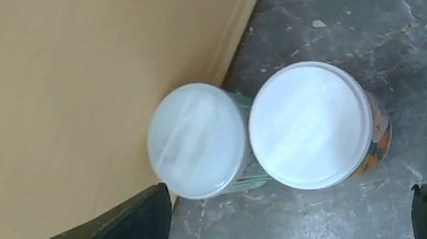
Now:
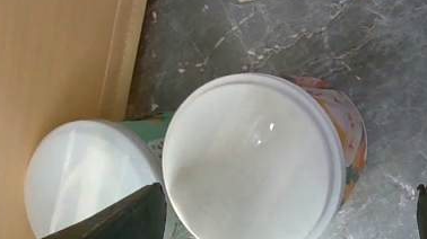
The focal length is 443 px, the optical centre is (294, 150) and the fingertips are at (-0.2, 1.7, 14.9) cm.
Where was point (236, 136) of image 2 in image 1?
[301, 104]
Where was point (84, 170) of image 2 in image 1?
[194, 117]
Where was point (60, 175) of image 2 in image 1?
[177, 118]
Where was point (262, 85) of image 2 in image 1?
[325, 70]
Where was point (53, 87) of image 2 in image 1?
[183, 60]
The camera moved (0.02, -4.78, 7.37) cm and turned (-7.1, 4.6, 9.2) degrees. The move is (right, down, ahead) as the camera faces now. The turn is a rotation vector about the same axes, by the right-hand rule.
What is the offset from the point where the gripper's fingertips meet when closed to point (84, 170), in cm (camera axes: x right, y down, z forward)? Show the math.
Same point in image 1: (194, 117)
Lens distortion: small
Without the rotation = (194, 117) rotated by (7.1, -4.6, -9.2) degrees = (145, 80)
Shift in y = 80 - 170 = -90 px
Pixels from centre = 80 - 150 = -70 px
Depth = (focal length * move down - pixels from centre * move ahead) / shift = (443 * (-4.78) - (-70) * 7.37) / (-90) = (-2117.54 - (-515.9)) / (-90) = -1601.64 / (-90) = 17.8 cm
Right of the camera = (x - centre x) * depth / focal length = (84 - 294) * 17.8 / 443 = -8.4 cm
Down from the camera = (y - centre y) * depth / focal length = (170 - 150) * 17.8 / 443 = 0.8 cm
From the fingertips = (right, down, depth) - fingertips = (-8.4, 0.8, 17.8) - (-0.2, 1.7, 14.9) = (-8.2, -0.9, 2.9) cm
Between the fingers? no
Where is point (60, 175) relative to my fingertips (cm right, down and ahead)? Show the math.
Same point in image 1: (177, 118)
Lens distortion: small
Without the rotation = (177, 118) rotated by (7.1, -4.6, -9.2) degrees = (128, 84)
Shift in y = 84 - 175 = -91 px
Pixels from centre = 84 - 150 = -66 px
Depth = (focal length * move down - pixels from centre * move ahead) / shift = (443 * (-4.78) - (-66) * 7.37) / (-91) = (-2117.54 - (-486.42)) / (-91) = -1631.12 / (-91) = 17.9 cm
Right of the camera = (x - centre x) * depth / focal length = (60 - 294) * 17.9 / 443 = -9.5 cm
Down from the camera = (y - centre y) * depth / focal length = (175 - 150) * 17.9 / 443 = 1.0 cm
From the fingertips = (right, down, depth) - fingertips = (-9.5, 1.0, 17.9) - (-0.2, 1.7, 14.9) = (-9.3, -0.7, 3.0) cm
Between the fingers? no
